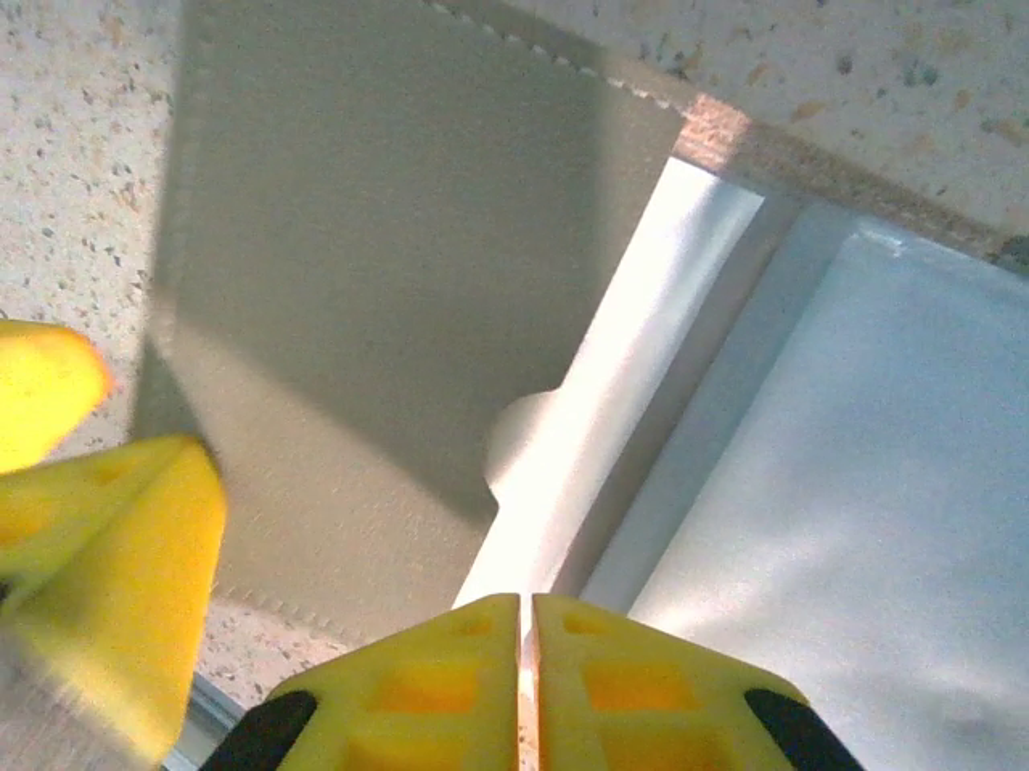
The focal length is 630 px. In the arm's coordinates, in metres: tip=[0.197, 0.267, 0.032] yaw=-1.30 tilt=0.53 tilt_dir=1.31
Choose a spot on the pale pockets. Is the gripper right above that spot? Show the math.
Pale pockets: at (836, 466)
Going straight down, the gripper lands at: (583, 560)
Offset right in the image ≈ 0.039 m
Offset up in the image ≈ 0.022 m
Image right, in the arm's axes = (cos(yaw), sin(yaw)) = (cos(-1.30), sin(-1.30)) = (0.267, -0.964)
Image up, in the arm's axes = (-sin(yaw), cos(yaw)) = (0.964, 0.267)
Move = offset right · image right + offset up · image up = 0.039 · (0.267, -0.964) + 0.022 · (0.964, 0.267) = (0.032, -0.032) m
Target = tip + move = (0.197, 0.267) + (0.032, -0.032) = (0.229, 0.235) m
Distance to move = √(0.032² + (-0.032)²) = 0.045 m
Lined up (within 0.02 m)? 0.045 ≥ 0.02, so no
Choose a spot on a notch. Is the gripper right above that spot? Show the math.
Notch: at (518, 434)
Going straight down, the gripper lands at: (583, 560)
Offset right in the image ≈ -0.013 m
Offset up in the image ≈ 0.022 m
Image right, in the arm's axes = (cos(yaw), sin(yaw)) = (cos(-1.30), sin(-1.30)) = (0.267, -0.964)
Image up, in the arm's axes = (-sin(yaw), cos(yaw)) = (0.964, 0.267)
Move = offset right · image right + offset up · image up = -0.013 · (0.267, -0.964) + 0.022 · (0.964, 0.267) = (0.018, 0.018) m
Target = tip + move = (0.197, 0.267) + (0.018, 0.018) = (0.215, 0.285) m
Distance to move = √(0.018² + 0.018²) = 0.025 m
Lined up (within 0.02 m)? 0.025 ≥ 0.02, so no
